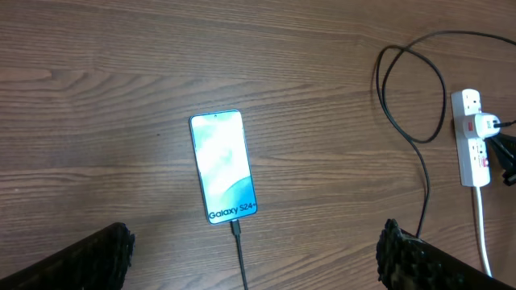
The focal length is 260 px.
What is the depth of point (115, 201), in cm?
33.8
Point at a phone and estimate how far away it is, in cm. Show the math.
Location: (218, 127)
Edge pixels: (214, 113), (232, 219)
Apparent span = √((232 − 214)² + (219 − 113)²) = 108 px
Real span ≈ 15.6 cm
Distance from the camera = focal length × real span / apparent span = 260 × 15.6 / 108 = 37.6 cm
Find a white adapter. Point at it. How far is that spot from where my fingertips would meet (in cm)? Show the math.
Where the fingertips would meet: at (256, 238), depth ≈ 9.5 cm
White adapter: at (476, 122), depth ≈ 51.6 cm
Forward = object depth − fingertip depth = 51.6 − 9.5 = 42.1 cm
Right of the fingertips ≈ 43.4 cm
Down from the fingertips ≈ -8.1 cm
Distance = √(forward² + right² + down²) = √(42.1² + 43.4² + (-8.1)²) = 61.0 cm
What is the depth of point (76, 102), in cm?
33.0
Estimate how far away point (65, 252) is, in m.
0.070
